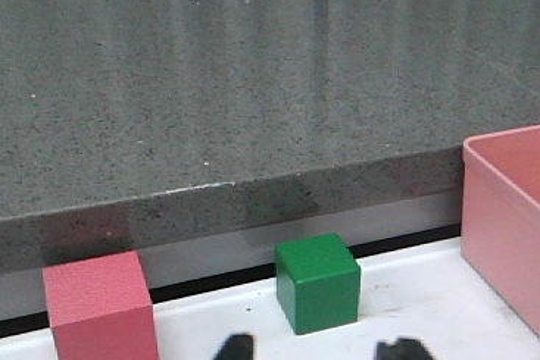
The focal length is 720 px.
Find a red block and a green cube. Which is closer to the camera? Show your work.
Red block: at (99, 297), depth ≈ 45.1 cm
Green cube: at (318, 272), depth ≈ 49.7 cm
Depths: 45.1 < 49.7
Closer: red block
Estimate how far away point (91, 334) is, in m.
0.442
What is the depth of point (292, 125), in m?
0.582
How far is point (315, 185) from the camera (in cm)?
53.2
